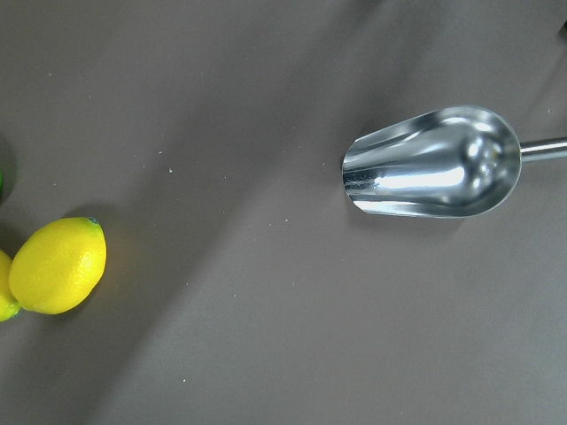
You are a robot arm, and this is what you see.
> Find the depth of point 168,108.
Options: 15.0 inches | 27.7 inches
15.0 inches
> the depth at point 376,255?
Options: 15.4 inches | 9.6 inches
15.4 inches
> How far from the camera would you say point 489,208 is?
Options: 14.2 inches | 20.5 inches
14.2 inches
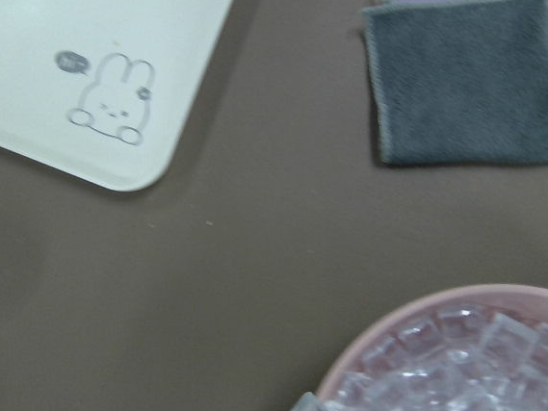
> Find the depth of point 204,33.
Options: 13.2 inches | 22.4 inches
13.2 inches
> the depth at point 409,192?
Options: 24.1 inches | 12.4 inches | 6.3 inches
12.4 inches
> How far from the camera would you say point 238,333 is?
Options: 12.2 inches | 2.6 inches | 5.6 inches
12.2 inches
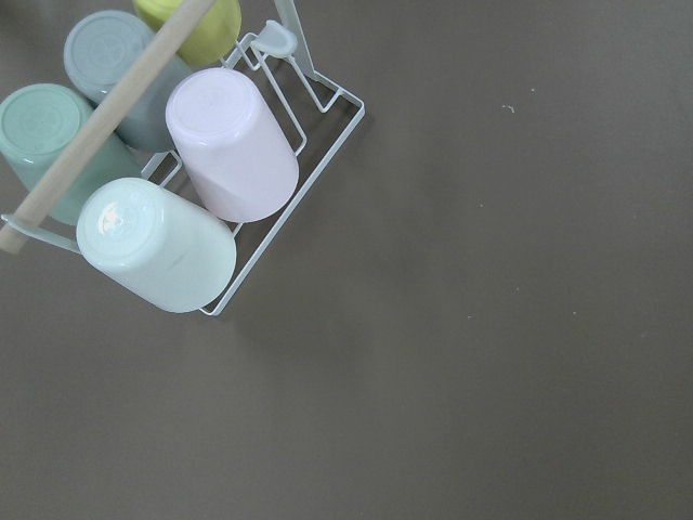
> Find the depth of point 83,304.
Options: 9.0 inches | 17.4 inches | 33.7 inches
17.4 inches
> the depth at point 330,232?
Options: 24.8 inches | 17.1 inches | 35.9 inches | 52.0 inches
17.1 inches
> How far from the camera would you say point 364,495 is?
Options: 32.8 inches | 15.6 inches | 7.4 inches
15.6 inches
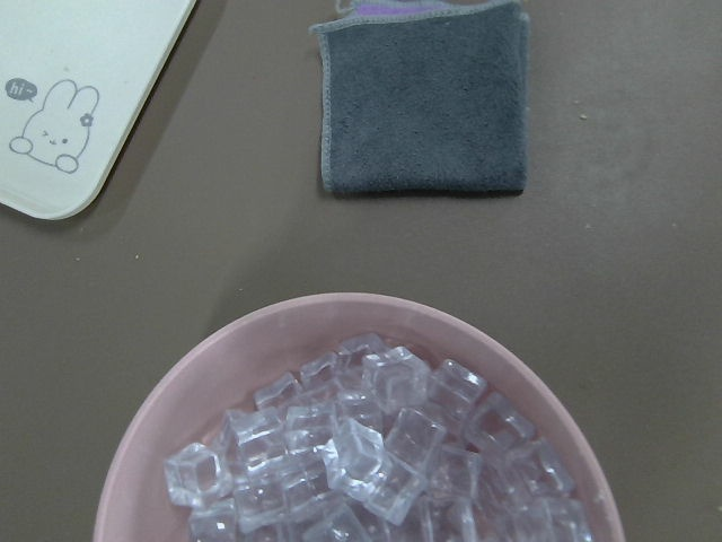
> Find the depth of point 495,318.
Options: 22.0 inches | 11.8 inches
11.8 inches
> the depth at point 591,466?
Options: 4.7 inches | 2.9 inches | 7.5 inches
7.5 inches
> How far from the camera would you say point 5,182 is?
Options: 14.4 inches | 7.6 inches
14.4 inches
